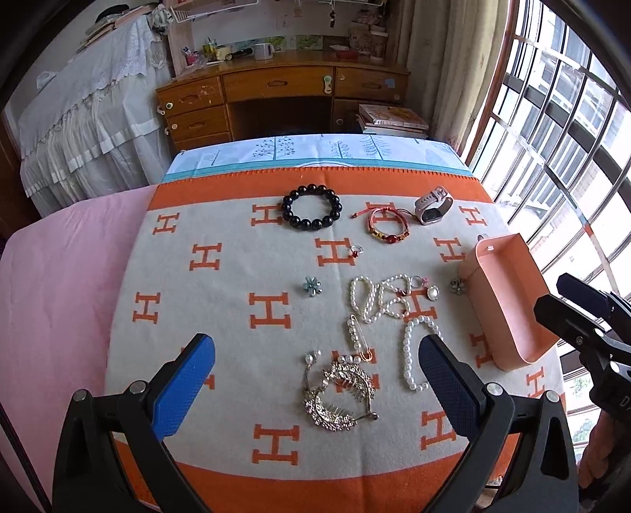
From where the camera sits, does the pearl pin at (357, 336) lie nearer than the wooden desk at (284, 99)?

yes

camera to the flower brooch at (312, 286) distance pls
(in cm)

roughly 27.3 cm

Depth reading at the silver hair comb at (339, 395) (cm)?

roughly 22.0 cm

Which of these two is further from the camera: pixel (205, 263), pixel (461, 124)?

pixel (461, 124)

what depth is pixel (490, 338) at
(in cm)

roughly 23.4 cm

